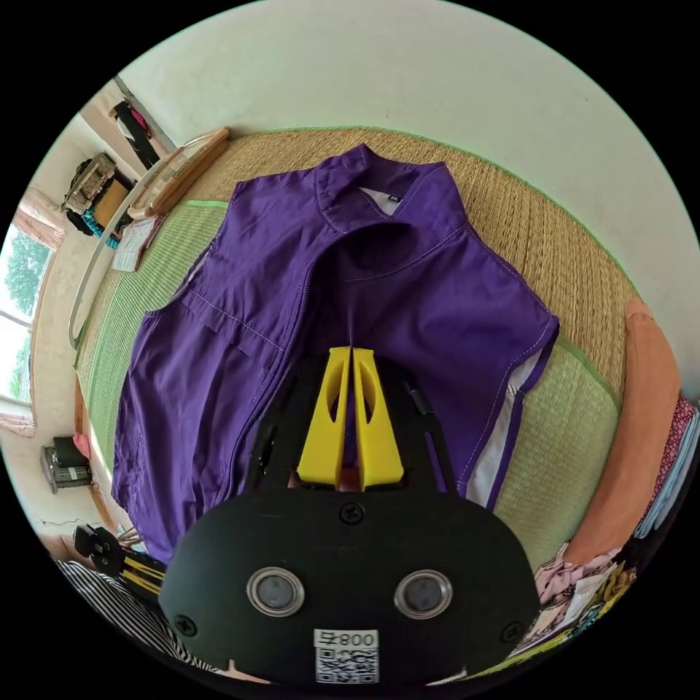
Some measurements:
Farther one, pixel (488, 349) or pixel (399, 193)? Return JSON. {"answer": "pixel (399, 193)"}
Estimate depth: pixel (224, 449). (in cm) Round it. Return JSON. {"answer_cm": 18}
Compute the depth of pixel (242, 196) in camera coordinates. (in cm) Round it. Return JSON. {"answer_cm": 24}
